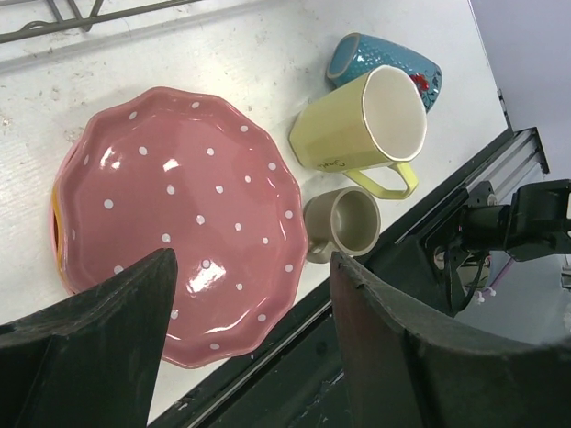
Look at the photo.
Query: For alignment with the blue mug near <363, 51>, what lateral step should the arm take? Answer in a sentence.
Result: To be in line with the blue mug near <363, 51>, the fingertips should slide 3.9 in right.
Query: Find: distance between gripper tips and the pink plate near <177, 180>. Answer in a sentence.
Result: The pink plate near <177, 180> sits 6.2 in from the gripper's fingertips.
